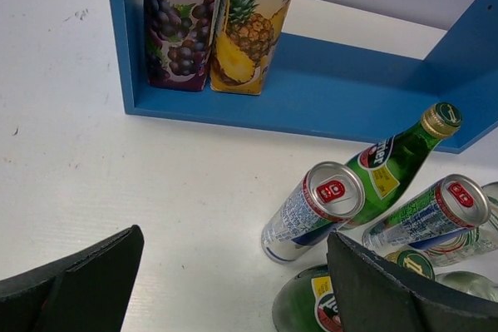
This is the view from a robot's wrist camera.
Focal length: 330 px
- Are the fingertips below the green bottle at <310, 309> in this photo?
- No.
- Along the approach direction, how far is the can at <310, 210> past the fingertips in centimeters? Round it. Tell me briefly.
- About 8 centimetres along the axis.
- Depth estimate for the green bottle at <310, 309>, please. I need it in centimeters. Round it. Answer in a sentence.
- The depth is 25 centimetres.
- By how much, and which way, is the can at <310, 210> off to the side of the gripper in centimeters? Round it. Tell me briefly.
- Around 6 centimetres to the right.
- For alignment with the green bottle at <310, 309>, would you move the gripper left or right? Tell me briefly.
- Right.
